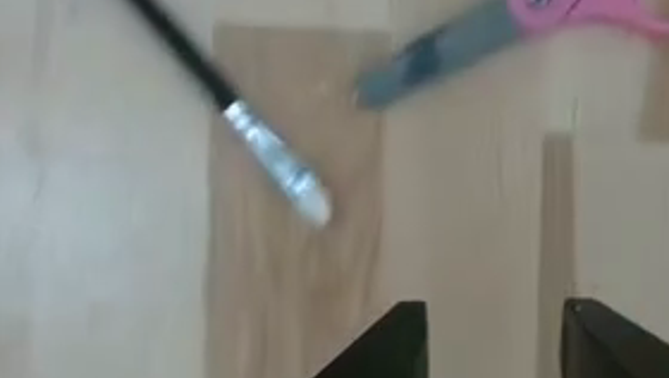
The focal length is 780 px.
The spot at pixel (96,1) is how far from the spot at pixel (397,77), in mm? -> 81 millimetres
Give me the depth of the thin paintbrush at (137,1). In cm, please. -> 21.0 centimetres
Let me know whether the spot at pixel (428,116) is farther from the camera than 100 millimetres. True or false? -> true
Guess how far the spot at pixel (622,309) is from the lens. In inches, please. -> 8.3 inches
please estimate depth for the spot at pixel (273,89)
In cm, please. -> 21.2 centimetres
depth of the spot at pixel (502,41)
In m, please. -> 0.209 metres
